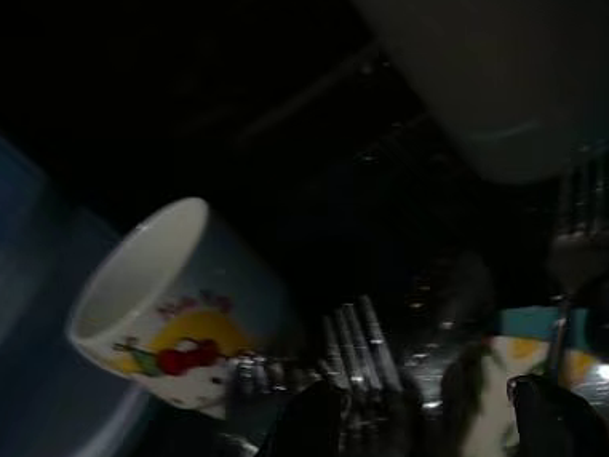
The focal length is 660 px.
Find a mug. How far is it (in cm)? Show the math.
Pixel: (181, 301)
Endpoints: (135, 379), (234, 234)
Apparent span = √((234 − 135)² + (379 − 234)²) = 176 px
Actual span ≈ 7.7 cm
Depth = focal length × actual span ÷ apparent span = 660 × 7.7 ÷ 176 = 28.9 cm
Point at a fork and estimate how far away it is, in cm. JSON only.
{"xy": [593, 189], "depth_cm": 25.6}
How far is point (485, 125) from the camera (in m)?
0.281
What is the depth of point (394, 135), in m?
0.405
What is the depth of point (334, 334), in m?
0.239
